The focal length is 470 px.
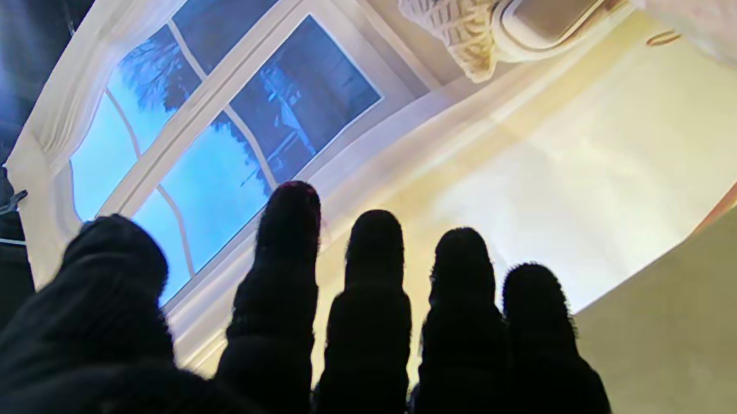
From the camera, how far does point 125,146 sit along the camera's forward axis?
88.2 cm

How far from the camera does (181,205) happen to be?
0.790m

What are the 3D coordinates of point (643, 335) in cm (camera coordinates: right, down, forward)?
(10.8, 5.1, 19.0)

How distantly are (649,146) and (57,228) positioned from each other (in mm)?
1029

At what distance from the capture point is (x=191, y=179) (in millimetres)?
792

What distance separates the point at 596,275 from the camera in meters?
0.553

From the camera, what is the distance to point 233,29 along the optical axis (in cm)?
83.0

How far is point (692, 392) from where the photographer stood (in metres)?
0.177

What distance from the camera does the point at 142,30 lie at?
3.063 feet

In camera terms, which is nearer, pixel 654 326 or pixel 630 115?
pixel 654 326

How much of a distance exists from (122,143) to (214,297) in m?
0.396

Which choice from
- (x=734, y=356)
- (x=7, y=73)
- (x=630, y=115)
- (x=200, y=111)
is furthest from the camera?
(x=7, y=73)

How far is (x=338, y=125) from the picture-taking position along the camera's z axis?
699mm

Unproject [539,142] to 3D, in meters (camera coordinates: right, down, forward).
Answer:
(0.215, -0.081, 0.618)

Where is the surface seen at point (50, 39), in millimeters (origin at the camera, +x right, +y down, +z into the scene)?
(-2311, -1209, 3284)

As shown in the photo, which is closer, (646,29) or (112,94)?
(646,29)

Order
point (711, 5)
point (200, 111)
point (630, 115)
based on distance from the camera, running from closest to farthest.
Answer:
point (711, 5) → point (630, 115) → point (200, 111)

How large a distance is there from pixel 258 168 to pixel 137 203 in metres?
0.276

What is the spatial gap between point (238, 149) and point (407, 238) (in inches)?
12.80

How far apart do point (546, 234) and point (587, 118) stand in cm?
14.9

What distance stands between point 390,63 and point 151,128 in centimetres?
47.3

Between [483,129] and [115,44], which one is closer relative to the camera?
[483,129]

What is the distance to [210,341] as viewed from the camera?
0.700 metres
